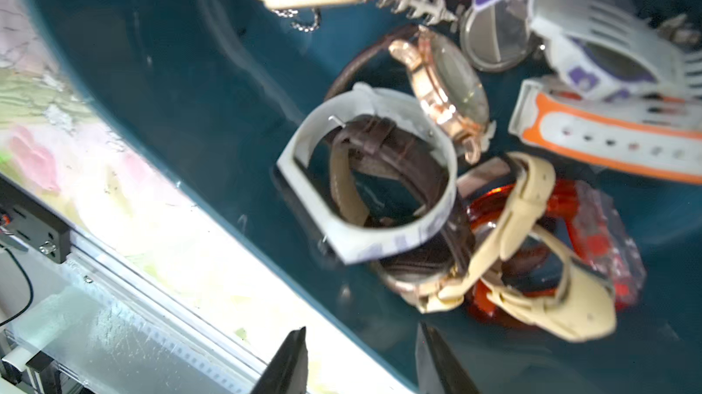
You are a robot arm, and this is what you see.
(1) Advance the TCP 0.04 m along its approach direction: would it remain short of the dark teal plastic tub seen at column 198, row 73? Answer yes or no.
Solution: Yes
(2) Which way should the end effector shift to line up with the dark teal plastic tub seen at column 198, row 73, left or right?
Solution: left
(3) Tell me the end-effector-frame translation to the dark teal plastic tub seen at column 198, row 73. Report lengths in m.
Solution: 0.071 to the left, then 0.069 up, then 0.071 forward
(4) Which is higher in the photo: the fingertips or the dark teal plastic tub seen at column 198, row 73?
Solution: The dark teal plastic tub seen at column 198, row 73
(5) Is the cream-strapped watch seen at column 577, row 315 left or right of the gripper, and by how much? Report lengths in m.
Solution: 0.065 to the right
